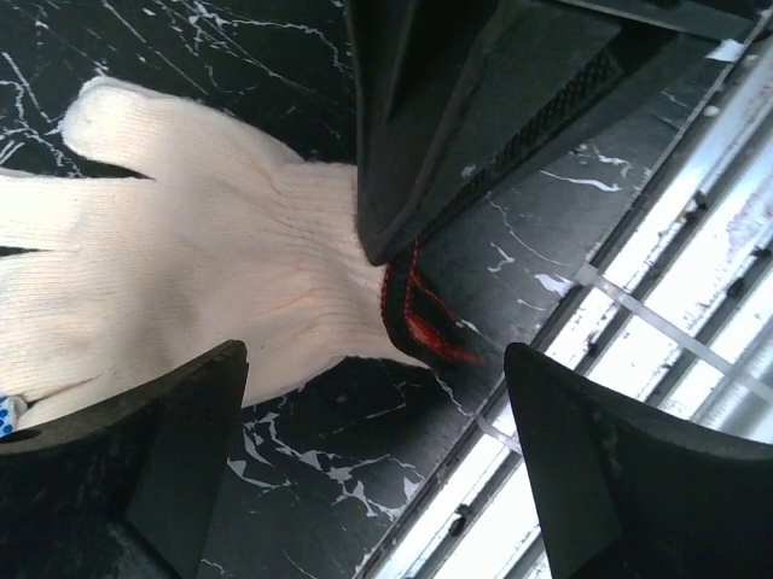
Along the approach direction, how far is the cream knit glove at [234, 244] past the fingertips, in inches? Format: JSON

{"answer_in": 2.1}

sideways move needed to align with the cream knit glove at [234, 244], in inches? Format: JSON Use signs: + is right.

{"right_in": -2.2}

